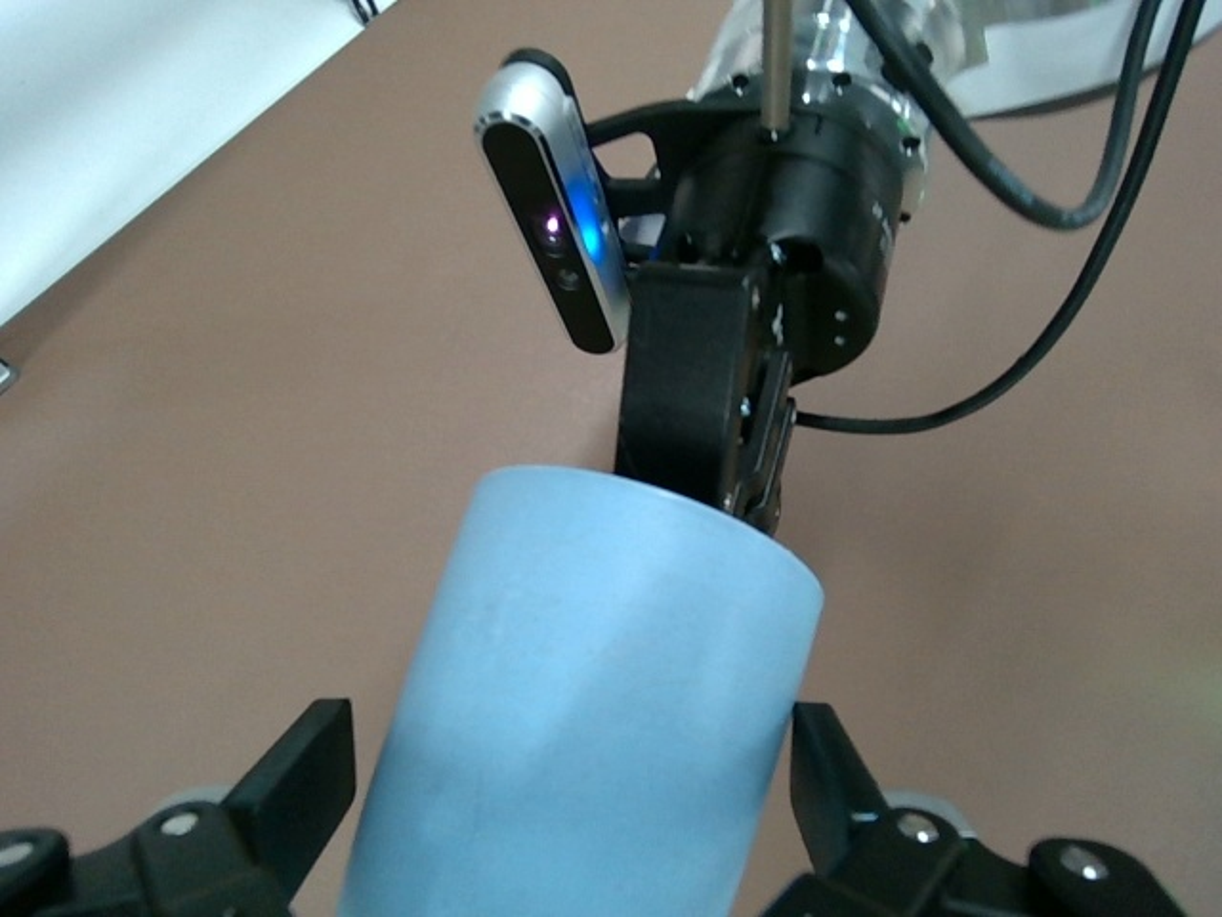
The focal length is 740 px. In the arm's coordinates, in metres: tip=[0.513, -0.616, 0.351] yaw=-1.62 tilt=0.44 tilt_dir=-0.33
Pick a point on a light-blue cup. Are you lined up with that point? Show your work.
Light-blue cup: pixel (594, 709)
Going straight down, the gripper lands at: (570, 746)
Gap right in the picture ~ 0.002 m
Gap up in the picture ~ 0.007 m
Picture right, in the arm's axes = (cos(yaw), sin(yaw)) = (cos(-1.62), sin(-1.62)) = (-0.049, -0.999)
Picture up, in the arm's axes = (-sin(yaw), cos(yaw)) = (0.999, -0.049)
Move = gap right * picture right + gap up * picture up = 0.002 * (-0.049, -0.999) + 0.007 * (0.999, -0.049) = (0.007, -0.002) m
Goal = tip + move = (0.513, -0.616) + (0.007, -0.002) = (0.520, -0.618) m
Length of the move = sqrt(0.007**2 + (-0.002)**2) = 0.007 m
Lined up (within 0.02 m)? 0.007 < 0.02, so yes
